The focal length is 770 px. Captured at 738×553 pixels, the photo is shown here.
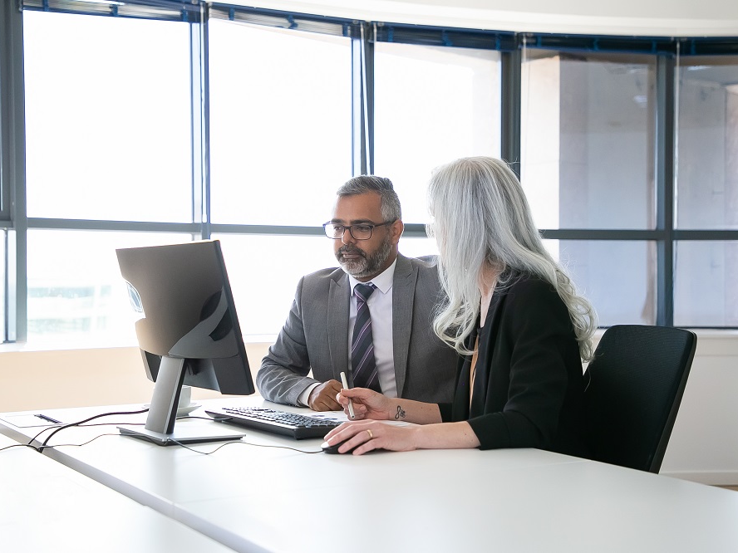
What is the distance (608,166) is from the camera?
4662mm

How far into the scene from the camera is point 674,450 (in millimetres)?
4329

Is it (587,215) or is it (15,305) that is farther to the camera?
(587,215)

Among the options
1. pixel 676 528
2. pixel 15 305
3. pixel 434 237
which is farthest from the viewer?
pixel 15 305

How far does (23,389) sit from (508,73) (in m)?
3.16

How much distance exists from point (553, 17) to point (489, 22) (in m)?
0.35

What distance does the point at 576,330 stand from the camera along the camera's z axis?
1831 millimetres

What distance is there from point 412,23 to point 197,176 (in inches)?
58.7

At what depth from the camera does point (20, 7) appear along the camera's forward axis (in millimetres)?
3649

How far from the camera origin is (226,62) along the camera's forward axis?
412cm

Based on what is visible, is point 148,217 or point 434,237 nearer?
point 434,237

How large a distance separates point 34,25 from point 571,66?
2993 mm

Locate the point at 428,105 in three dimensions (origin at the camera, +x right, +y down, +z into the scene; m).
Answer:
(0.35, -1.01, 4.52)

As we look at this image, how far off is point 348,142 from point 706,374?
94.7 inches

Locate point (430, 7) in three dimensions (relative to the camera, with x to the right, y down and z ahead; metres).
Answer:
(0.32, -1.43, 4.08)

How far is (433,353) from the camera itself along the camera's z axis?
2493mm

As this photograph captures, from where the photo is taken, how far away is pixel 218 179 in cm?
409

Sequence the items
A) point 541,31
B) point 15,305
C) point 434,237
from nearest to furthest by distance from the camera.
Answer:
point 434,237
point 15,305
point 541,31

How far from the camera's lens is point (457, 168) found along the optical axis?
1910mm

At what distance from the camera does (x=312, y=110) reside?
4320mm

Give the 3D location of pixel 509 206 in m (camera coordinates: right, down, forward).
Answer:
(0.34, -0.17, 1.86)

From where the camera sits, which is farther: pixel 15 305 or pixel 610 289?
pixel 610 289

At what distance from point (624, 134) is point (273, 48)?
2.15m
